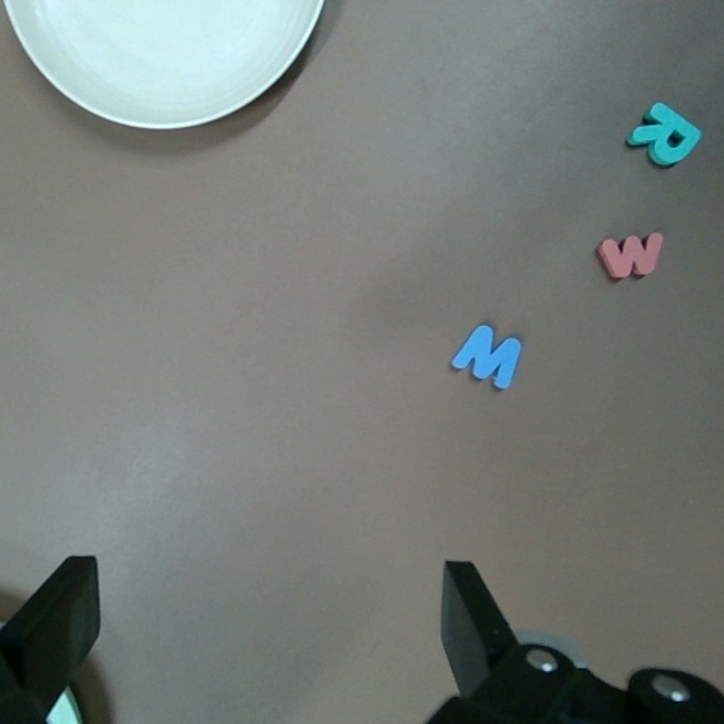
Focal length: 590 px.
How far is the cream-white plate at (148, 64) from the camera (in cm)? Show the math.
Physical size ~ 15.4 cm
Opposite edges: (35, 64), (290, 64)
Size in pixels = 290 - 35 = 255 px
Depth = focal length * physical size / size in pixels = 590 * 15.4 / 255 = 35.6 cm
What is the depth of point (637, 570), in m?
0.382
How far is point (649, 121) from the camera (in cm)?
34.9
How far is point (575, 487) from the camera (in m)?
0.379
